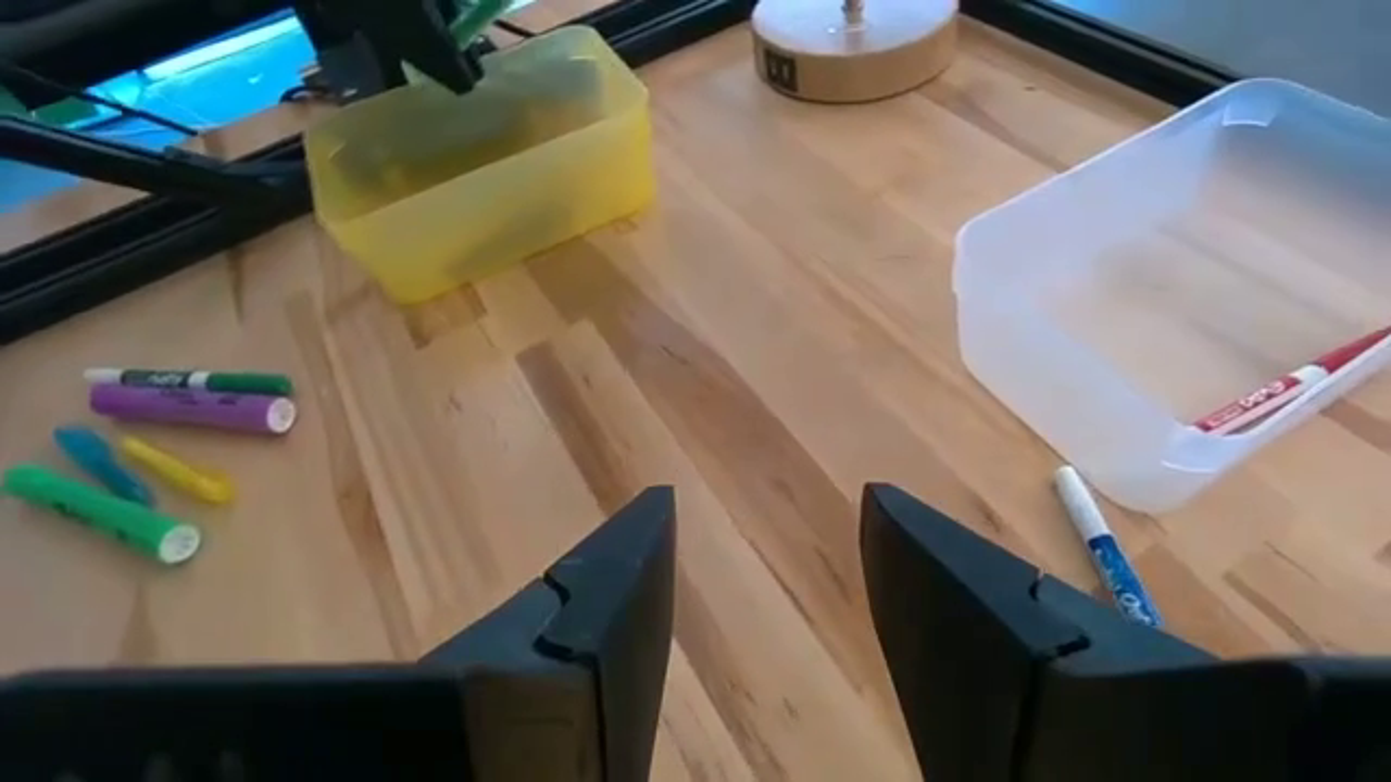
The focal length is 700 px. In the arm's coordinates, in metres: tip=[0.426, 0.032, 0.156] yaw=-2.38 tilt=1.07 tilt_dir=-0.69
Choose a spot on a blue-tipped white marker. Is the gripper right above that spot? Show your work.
Blue-tipped white marker: at (1098, 546)
Where the gripper would land: (847, 754)
Gap right in the picture: about 0.099 m
Gap up in the picture: about 0.065 m
Picture right, in the arm's axes = (cos(yaw), sin(yaw)) = (cos(-2.38), sin(-2.38)) = (-0.724, -0.690)
Picture up, in the arm's axes = (-sin(yaw), cos(yaw)) = (0.690, -0.724)
Move = gap right * picture right + gap up * picture up = 0.099 * (-0.724, -0.690) + 0.065 * (0.690, -0.724) = (-0.027, -0.115) m
New position = tip + move = (0.426, 0.032) + (-0.027, -0.115) = (0.399, -0.083) m
Distance to move = sqrt((-0.027)^2 + (-0.115)^2) = 0.118 m
Lined up (within 0.02 m)? 0.118 >= 0.02, so no
